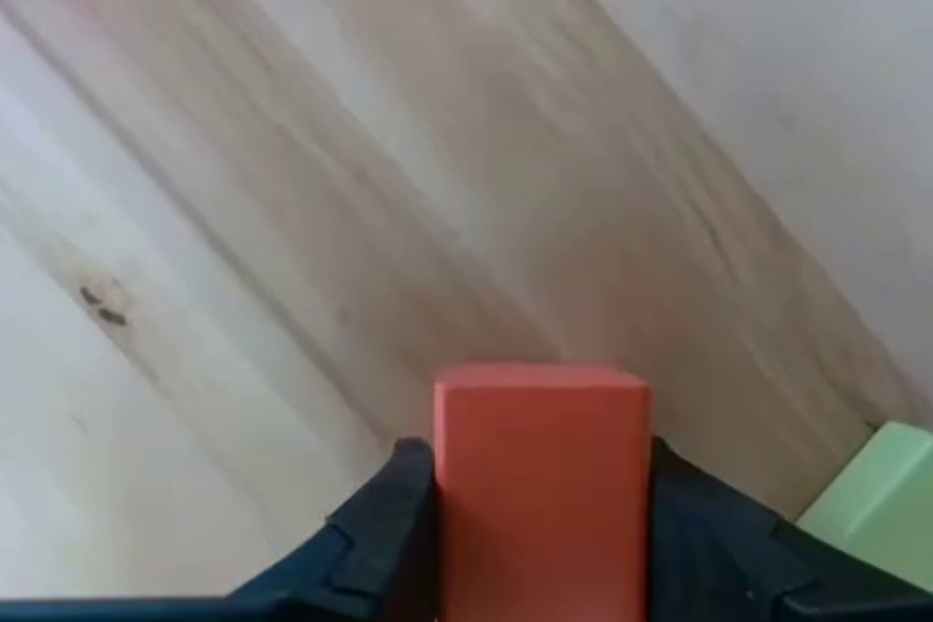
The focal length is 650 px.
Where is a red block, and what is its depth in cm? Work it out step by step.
Position in the image: (537, 517)
Edge pixels: (443, 538), (646, 538)
Apparent size = 646 - 443 = 203 px
Physical size ≈ 2.8 cm
Depth = focal length · physical size / apparent size = 650 · 2.8 / 203 = 9.0 cm
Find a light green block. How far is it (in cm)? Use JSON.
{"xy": [914, 509], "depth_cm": 10.0}
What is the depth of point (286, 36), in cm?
11.1
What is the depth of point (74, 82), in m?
0.114
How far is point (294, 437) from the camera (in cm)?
11.9
